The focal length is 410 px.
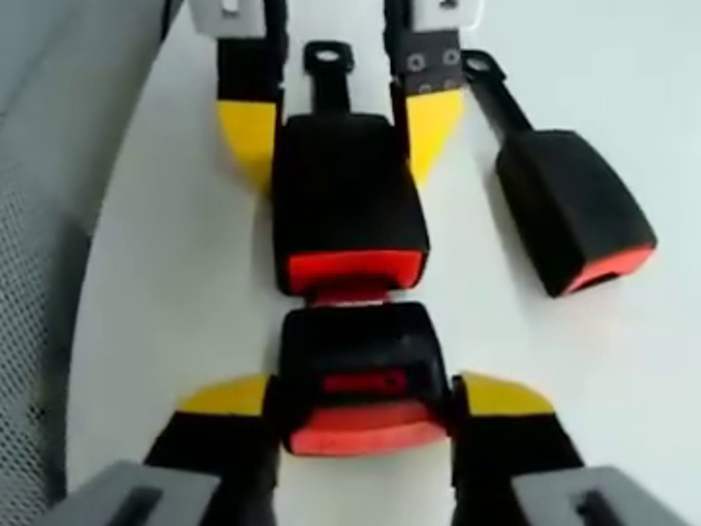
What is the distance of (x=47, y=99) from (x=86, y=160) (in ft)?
0.135

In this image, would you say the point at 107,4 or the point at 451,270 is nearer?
the point at 451,270

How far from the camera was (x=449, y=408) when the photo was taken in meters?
0.114

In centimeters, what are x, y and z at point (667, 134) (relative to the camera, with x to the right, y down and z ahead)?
(22.2, -7.9, 21.3)

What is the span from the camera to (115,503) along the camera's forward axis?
0.172 ft

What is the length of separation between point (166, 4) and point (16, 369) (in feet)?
0.885

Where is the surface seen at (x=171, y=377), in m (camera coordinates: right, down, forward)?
(-0.062, 0.042, 0.132)

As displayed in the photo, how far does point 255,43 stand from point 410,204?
75 mm

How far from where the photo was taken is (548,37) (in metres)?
0.248

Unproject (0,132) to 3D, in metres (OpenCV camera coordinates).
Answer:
(-0.148, -0.047, 0.120)

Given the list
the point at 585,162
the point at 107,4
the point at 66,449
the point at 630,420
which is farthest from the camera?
the point at 107,4

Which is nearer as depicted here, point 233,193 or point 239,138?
point 239,138

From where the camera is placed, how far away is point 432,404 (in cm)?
11.4

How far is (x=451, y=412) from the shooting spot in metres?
0.110

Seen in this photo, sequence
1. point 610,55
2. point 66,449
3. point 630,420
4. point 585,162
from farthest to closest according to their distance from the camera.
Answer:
point 610,55 → point 585,162 → point 630,420 → point 66,449

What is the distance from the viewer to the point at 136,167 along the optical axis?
0.169 metres

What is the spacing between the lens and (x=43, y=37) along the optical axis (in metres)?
0.136

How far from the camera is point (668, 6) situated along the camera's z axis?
0.345 meters

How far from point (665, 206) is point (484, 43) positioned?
0.512 ft

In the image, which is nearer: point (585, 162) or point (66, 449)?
point (66, 449)

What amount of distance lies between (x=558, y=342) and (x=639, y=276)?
0.063 meters

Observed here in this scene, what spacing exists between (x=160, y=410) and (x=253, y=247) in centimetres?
7.2

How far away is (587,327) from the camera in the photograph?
0.152 m
